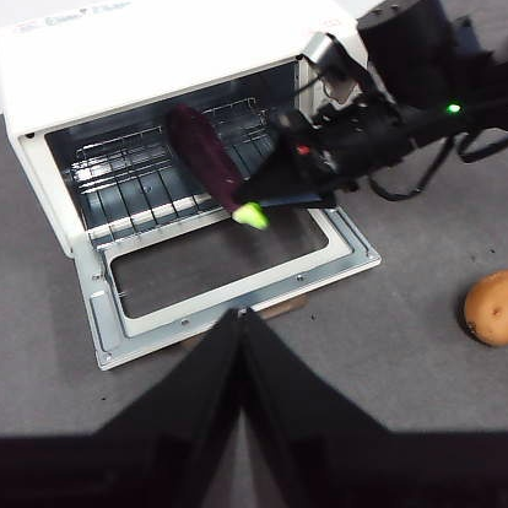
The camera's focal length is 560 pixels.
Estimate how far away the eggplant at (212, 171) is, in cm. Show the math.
True size ≈ 4.0 cm
Edge pixels: (199, 180), (231, 160)
Size in the image = √((231 − 199)² + (180 − 160)²) = 38 px
Distance = focal length × true size / size in the image = 560 × 4.0 / 38 = 58.9 cm
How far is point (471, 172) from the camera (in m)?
0.693
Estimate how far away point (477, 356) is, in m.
0.526
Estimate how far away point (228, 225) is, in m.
0.668
